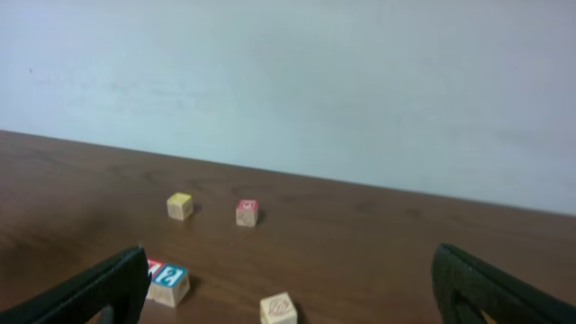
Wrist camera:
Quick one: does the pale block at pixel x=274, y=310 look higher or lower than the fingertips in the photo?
Lower.
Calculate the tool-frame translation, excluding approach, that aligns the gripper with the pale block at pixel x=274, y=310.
1.1 cm left and 19.0 cm down.
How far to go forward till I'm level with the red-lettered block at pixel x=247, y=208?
31.5 cm.
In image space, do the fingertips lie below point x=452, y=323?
No.
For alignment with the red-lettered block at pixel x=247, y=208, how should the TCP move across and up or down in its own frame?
6.2 cm left and 18.8 cm down.
